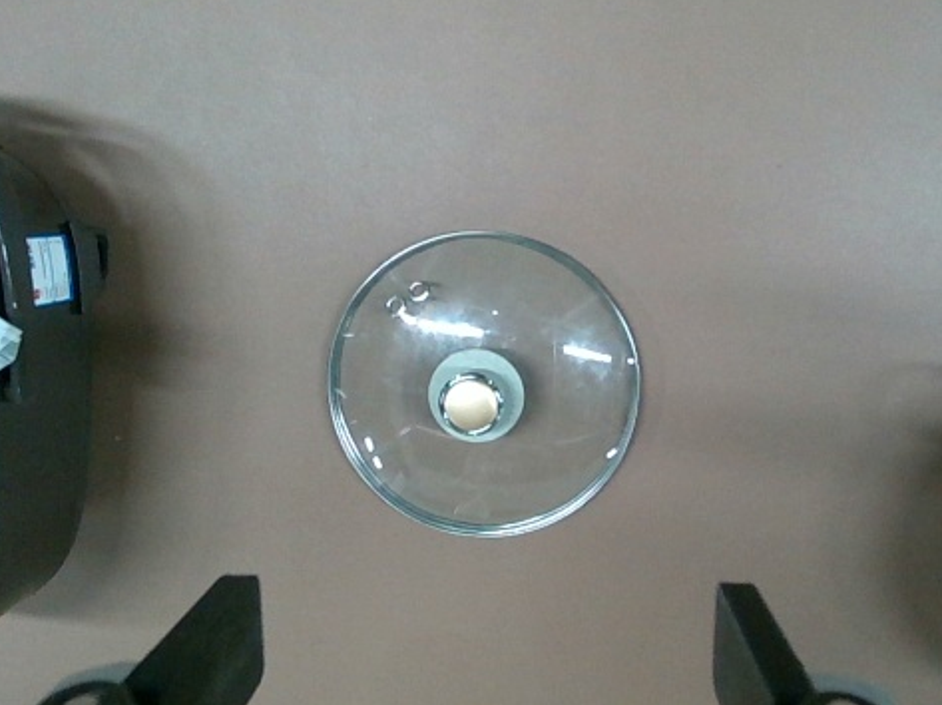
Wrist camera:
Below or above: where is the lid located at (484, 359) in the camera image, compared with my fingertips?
above
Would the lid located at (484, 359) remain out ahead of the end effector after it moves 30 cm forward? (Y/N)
Y
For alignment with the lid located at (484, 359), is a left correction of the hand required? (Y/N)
Y
